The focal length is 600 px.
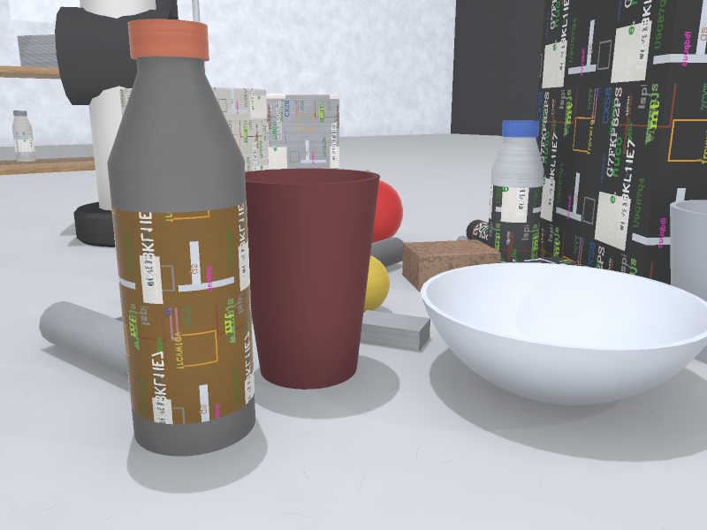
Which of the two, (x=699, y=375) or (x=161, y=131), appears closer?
(x=161, y=131)

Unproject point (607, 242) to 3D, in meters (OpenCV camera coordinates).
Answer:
(0.191, -0.017, 0.453)

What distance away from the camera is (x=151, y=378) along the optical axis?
246 mm

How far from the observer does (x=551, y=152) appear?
1.774ft

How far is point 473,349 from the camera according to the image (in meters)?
0.281

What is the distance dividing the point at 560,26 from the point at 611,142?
135 millimetres

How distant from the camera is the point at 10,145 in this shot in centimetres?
235.2

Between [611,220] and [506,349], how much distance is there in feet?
0.760

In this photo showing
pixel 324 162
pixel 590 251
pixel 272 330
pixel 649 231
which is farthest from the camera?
pixel 324 162

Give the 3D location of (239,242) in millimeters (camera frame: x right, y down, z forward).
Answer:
(-47, -9, 249)

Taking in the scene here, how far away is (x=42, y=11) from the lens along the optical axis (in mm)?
2327

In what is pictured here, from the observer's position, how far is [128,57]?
0.604 meters

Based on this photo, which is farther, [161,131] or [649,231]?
[649,231]

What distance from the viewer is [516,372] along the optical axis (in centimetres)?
27.1

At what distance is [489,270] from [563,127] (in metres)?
0.204

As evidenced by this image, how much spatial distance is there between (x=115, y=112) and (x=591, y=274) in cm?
49.7

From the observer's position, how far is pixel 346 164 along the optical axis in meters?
1.603

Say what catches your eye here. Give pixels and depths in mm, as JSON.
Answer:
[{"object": "bottle", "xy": [516, 193], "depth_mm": 502}, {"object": "bowl", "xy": [566, 320], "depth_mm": 372}, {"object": "box", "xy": [443, 258], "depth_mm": 481}]
